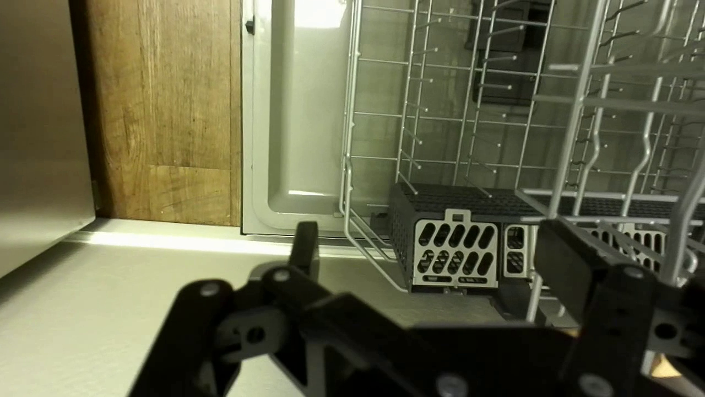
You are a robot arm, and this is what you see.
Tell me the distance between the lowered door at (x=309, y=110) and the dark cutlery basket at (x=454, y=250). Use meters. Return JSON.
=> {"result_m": 0.285}
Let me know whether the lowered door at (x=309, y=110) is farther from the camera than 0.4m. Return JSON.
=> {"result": true}
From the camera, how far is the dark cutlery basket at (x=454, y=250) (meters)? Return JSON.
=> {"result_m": 0.410}
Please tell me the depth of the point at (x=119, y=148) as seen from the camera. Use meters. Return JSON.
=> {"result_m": 0.708}
